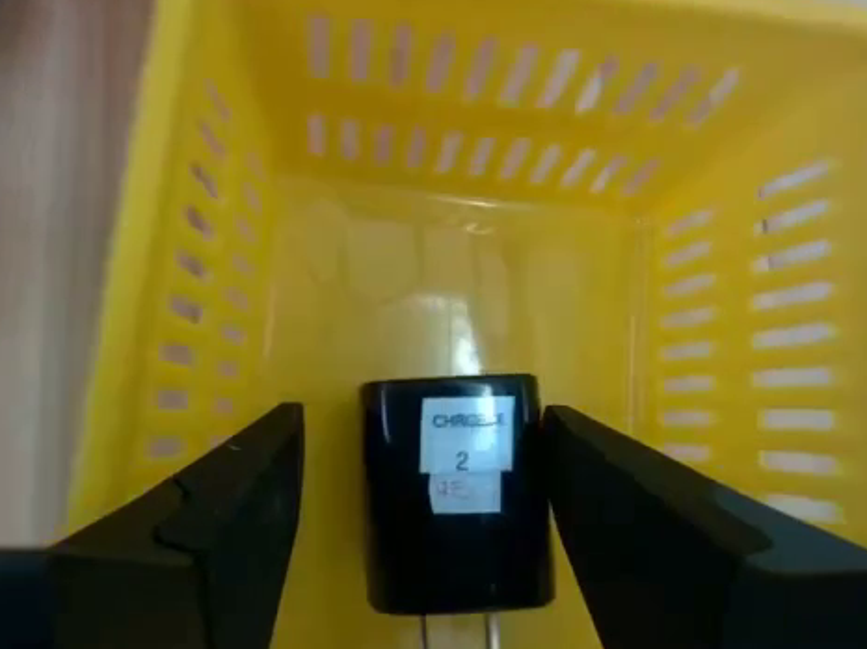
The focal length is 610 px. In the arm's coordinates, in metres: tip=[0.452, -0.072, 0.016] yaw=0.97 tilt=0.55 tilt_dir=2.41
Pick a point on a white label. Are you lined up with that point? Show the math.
White label: at (451, 491)
Spot straight below the gripper: (426, 428)
Offset right in the picture ≈ 0.002 m
Offset up in the picture ≈ -0.011 m
Picture right, in the arm's axes = (cos(yaw), sin(yaw)) = (cos(0.97), sin(0.97)) = (0.565, 0.825)
Picture up, in the arm's axes = (-sin(yaw), cos(yaw)) = (-0.825, 0.565)
Move = offset right × picture right + offset up × picture up = 0.002 × (0.565, 0.825) + (-0.011) × (-0.825, 0.565) = (0.010, -0.005) m
Goal = tip + move = (0.452, -0.072) + (0.010, -0.005) = (0.462, -0.077) m
Length of the move = √(0.010² + (-0.005)²) = 0.011 m
Lined up (within 0.02 m)? 0.011 < 0.02, so yes
